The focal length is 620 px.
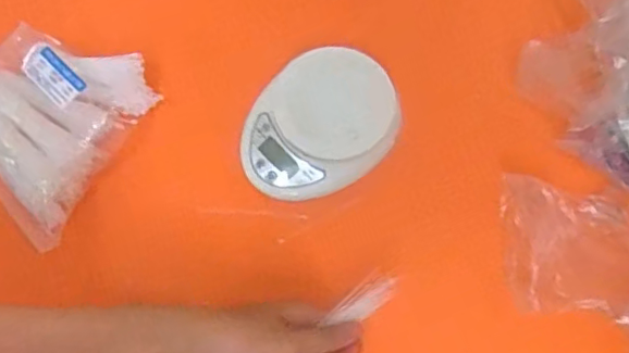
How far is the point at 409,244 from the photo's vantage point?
1.794 ft

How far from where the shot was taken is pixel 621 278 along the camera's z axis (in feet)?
1.66

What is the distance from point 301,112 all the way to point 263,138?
0.135 feet

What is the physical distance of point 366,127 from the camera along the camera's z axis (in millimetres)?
542

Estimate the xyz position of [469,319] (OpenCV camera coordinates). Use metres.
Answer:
(0.132, 0.122, 0.532)

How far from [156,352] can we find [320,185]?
21.0 cm

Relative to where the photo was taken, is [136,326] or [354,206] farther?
[354,206]

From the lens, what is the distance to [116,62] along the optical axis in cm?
55.2

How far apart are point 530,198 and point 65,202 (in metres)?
0.39

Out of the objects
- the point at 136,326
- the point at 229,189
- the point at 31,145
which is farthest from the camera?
the point at 229,189

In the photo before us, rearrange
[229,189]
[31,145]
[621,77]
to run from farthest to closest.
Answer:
[229,189]
[31,145]
[621,77]

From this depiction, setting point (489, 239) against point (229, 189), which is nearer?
point (489, 239)

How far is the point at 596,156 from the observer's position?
507 millimetres

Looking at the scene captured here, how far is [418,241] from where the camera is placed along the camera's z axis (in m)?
0.55

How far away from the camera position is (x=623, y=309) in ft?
1.61

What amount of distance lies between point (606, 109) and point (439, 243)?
0.17 m

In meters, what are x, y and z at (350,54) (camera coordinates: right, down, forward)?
(0.032, -0.109, 0.554)

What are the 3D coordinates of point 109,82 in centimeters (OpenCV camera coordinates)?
(-18.5, -8.5, 55.5)

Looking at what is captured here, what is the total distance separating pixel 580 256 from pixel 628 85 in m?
0.14

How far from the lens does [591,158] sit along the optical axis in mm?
510

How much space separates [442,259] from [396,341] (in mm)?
81

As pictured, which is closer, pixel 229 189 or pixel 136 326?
pixel 136 326

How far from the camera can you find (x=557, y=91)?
0.50 metres
